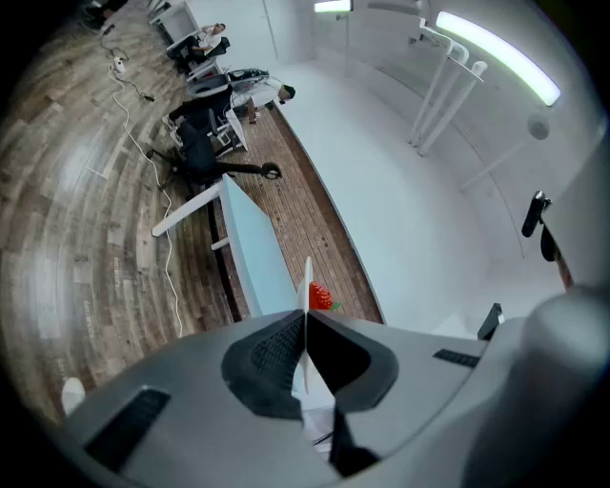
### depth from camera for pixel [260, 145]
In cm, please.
~174.4 cm

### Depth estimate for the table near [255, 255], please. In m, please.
~0.751 m

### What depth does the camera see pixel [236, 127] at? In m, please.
~1.456 m

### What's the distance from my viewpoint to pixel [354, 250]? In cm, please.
~135.2 cm

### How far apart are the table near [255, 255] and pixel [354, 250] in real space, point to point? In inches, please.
~37.6 in

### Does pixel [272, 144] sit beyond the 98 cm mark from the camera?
yes

